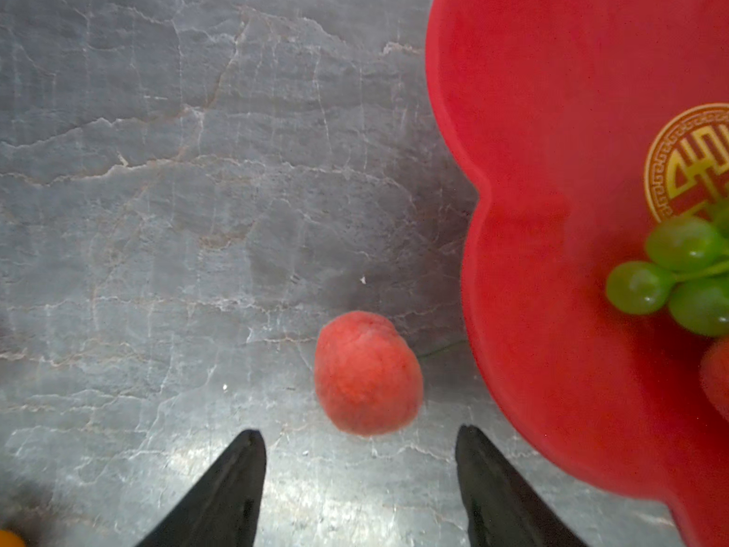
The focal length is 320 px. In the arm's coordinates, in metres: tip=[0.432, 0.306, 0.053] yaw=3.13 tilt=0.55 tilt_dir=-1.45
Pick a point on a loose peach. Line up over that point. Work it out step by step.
Loose peach: pixel (367, 372)
Where the gripper would land: (356, 436)
Offset right in the image ~ 0.004 m
Offset up in the image ~ 0.019 m
Image right, in the arm's axes = (cos(yaw), sin(yaw)) = (cos(3.13), sin(3.13)) = (-1.000, 0.012)
Image up, in the arm's axes = (-sin(yaw), cos(yaw)) = (-0.012, -1.000)
Move = offset right * image right + offset up * image up = 0.004 * (-1.000, 0.012) + 0.019 * (-0.012, -1.000) = (-0.004, -0.019) m
Target = tip + move = (0.432, 0.306) + (-0.004, -0.019) = (0.428, 0.287) m
Distance to move = sqrt((-0.004)**2 + (-0.019)**2) = 0.019 m
Lined up already (within 0.02 m)? 0.019 < 0.02, so yes
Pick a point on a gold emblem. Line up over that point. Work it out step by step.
Gold emblem: pixel (698, 155)
Where the gripper would land: (356, 436)
Offset right in the image ~ 0.139 m
Offset up in the image ~ 0.095 m
Image right, in the arm's axes = (cos(yaw), sin(yaw)) = (cos(3.13), sin(3.13)) = (-1.000, 0.012)
Image up, in the arm's axes = (-sin(yaw), cos(yaw)) = (-0.012, -1.000)
Move = offset right * image right + offset up * image up = 0.139 * (-1.000, 0.012) + 0.095 * (-0.012, -1.000) = (-0.140, -0.093) m
Target = tip + move = (0.432, 0.306) + (-0.140, -0.093) = (0.292, 0.213) m
Distance to move = sqrt((-0.140)**2 + (-0.093)**2) = 0.168 m
Lined up already (within 0.02 m)? 0.168 >= 0.02, so no
